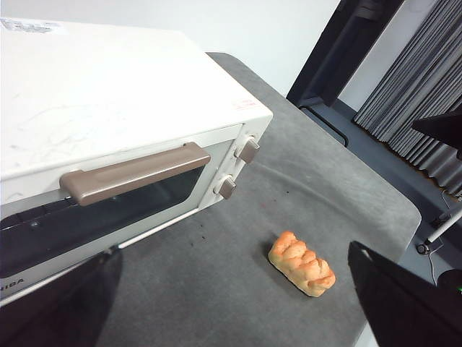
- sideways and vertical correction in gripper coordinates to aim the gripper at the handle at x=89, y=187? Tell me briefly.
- Shift 107 millimetres left and 21 millimetres down.
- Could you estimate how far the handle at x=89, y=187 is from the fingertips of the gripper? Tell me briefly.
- Measured from the fingertips, the handle is 157 millimetres away.
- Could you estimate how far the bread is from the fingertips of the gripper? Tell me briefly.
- Measured from the fingertips, the bread is 389 millimetres away.
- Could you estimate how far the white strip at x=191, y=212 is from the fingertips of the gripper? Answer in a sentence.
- Measured from the fingertips, the white strip at x=191, y=212 is 366 millimetres away.
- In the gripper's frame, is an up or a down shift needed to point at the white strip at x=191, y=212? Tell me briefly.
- Move down.
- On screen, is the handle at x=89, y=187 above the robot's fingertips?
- Yes.
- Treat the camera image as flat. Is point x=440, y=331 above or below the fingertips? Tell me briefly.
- In the camera image, point x=440, y=331 is below the fingertips.
